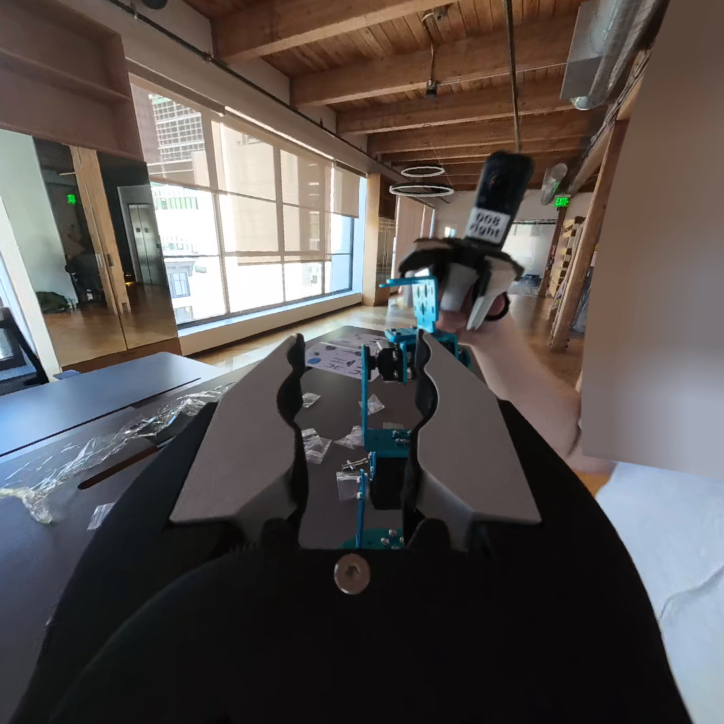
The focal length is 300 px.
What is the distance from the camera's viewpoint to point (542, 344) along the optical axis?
4.913m

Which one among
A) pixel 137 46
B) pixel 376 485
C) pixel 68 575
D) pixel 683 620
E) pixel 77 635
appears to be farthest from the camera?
pixel 137 46

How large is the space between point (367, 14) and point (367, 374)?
368.0cm

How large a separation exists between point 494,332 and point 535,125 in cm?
651.2

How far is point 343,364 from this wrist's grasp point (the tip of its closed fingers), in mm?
791

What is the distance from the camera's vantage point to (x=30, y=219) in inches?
81.05

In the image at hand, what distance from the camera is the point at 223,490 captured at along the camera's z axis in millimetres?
67

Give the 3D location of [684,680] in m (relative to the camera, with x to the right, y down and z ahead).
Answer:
(0.236, 0.233, 0.222)

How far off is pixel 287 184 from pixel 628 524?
222.74 inches

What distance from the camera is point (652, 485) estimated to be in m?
0.275

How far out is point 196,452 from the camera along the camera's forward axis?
0.076 meters

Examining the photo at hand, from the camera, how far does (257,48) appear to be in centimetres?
299.8

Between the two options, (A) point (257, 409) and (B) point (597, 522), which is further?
(A) point (257, 409)

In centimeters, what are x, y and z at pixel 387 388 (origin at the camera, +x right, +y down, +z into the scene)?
(6.8, 7.1, 80.0)

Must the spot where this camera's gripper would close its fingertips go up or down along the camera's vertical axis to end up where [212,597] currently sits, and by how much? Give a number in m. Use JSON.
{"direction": "down", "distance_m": 0.051}

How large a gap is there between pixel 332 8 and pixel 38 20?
2.137m

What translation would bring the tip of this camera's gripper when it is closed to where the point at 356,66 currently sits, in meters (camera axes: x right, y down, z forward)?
(-0.071, -3.608, 3.572)

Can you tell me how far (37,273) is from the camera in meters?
2.151

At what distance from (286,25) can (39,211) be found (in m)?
2.666

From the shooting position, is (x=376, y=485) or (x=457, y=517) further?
(x=376, y=485)

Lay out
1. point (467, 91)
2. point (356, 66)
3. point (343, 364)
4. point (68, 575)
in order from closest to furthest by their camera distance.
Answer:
point (68, 575), point (343, 364), point (356, 66), point (467, 91)

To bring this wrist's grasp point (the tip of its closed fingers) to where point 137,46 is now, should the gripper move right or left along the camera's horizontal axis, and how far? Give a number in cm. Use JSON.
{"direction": "left", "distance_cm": 193.2}

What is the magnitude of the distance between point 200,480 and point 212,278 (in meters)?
4.639

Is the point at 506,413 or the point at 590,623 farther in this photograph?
the point at 506,413

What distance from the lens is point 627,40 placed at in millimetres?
2132

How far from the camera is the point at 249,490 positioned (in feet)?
0.221

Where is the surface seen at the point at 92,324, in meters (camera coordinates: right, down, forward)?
(-2.202, -0.306, 2.479)
